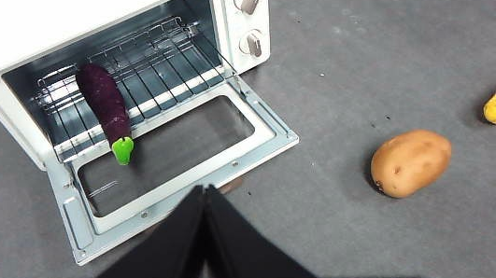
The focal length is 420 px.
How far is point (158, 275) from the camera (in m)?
0.08
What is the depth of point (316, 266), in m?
0.46
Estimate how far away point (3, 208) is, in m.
0.57
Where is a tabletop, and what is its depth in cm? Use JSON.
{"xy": [365, 48], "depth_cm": 65.7}
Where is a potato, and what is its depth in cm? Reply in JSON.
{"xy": [411, 163], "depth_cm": 46.0}
